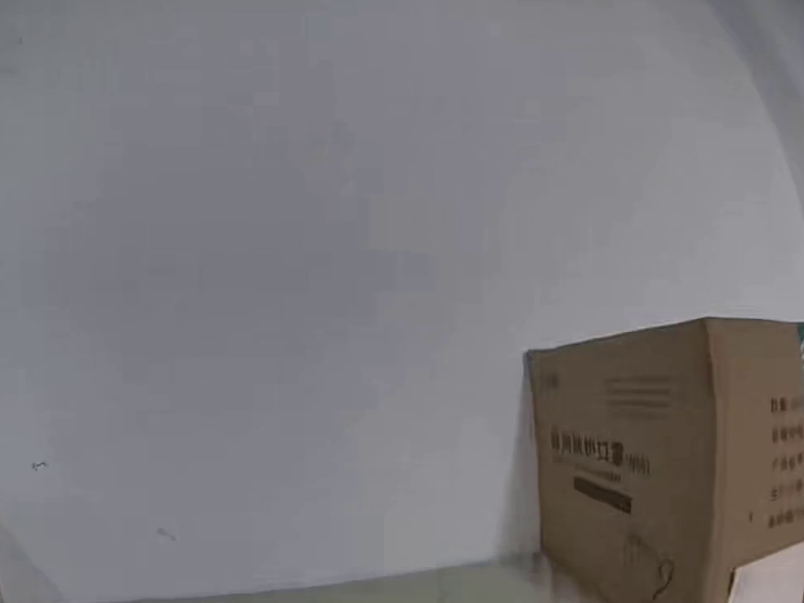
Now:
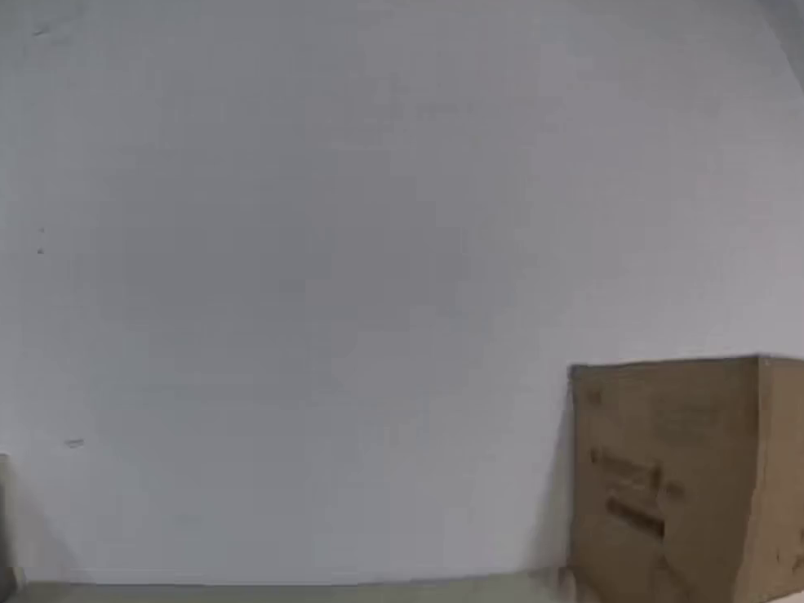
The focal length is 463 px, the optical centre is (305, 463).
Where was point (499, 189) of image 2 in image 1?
[444, 182]
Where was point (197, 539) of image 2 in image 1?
[169, 553]
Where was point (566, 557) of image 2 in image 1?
[539, 541]
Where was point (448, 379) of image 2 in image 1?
[405, 374]
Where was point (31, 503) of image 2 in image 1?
[3, 529]
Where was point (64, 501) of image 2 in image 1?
[35, 524]
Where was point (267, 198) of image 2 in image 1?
[215, 209]
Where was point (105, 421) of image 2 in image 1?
[69, 441]
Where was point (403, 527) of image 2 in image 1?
[372, 524]
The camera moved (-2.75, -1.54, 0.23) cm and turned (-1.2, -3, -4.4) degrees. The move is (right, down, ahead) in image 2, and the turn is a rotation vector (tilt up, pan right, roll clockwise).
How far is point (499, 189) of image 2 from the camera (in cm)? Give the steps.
Same point in image 1: (444, 182)
Lens distortion: too large to triangulate
Estimated depth ≈ 93.9 cm
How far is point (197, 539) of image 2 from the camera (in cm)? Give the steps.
Same point in image 1: (169, 553)
Lens distortion: small
Corrected for the turn = (169, 553) rotated by (1.2, 3, 4.4) degrees = (189, 532)
Disparity in x = 189 - 197 = -8 px, too small to triangulate
Estimated depth ≈ 114.6 cm
